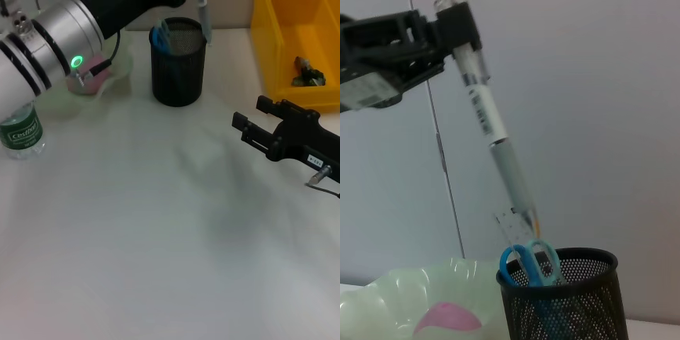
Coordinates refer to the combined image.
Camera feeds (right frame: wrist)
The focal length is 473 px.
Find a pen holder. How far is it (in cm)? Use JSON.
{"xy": [567, 314], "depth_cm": 29.5}
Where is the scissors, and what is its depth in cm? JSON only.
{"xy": [534, 263], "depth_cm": 34.3}
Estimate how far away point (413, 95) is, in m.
0.589
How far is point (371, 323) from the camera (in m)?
0.511
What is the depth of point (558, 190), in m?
0.479
